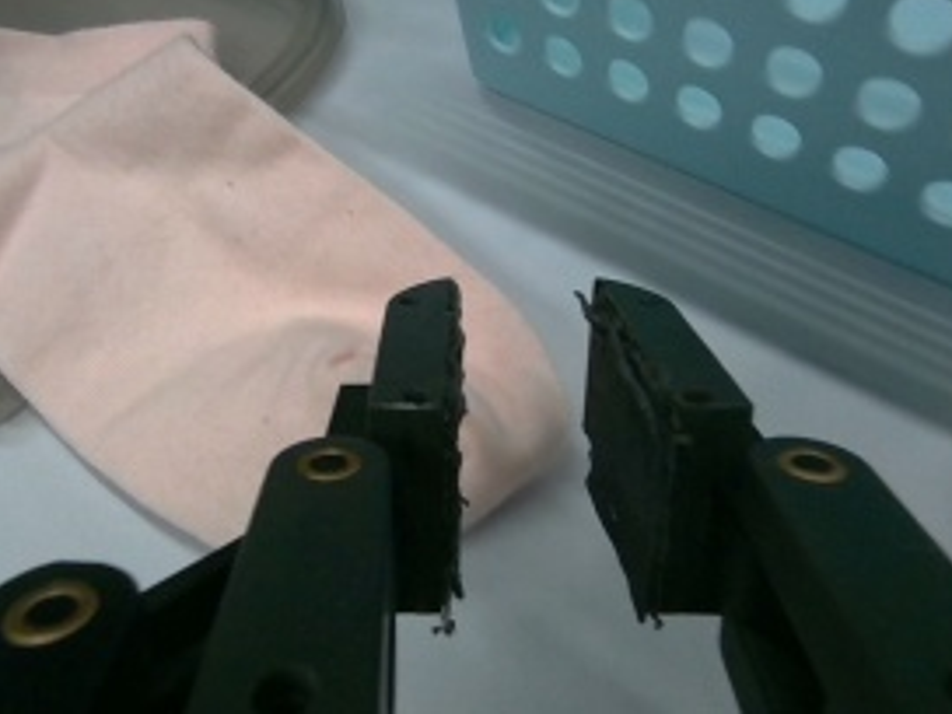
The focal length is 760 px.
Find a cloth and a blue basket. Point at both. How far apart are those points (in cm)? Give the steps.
Cloth: pixel (162, 257), depth ≈ 15.8 cm
Blue basket: pixel (894, 47), depth ≈ 10.8 cm
Offset in the image plane ≈ 12.7 cm
Depth offset = 15.8 - 10.8 = 5.0 cm
Distance = √(offset in the image plane² + depth offset²) = √(12.7² + 5.0²) = 13.6 cm
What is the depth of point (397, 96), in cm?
18.8
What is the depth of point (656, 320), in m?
0.091
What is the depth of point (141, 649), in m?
0.057
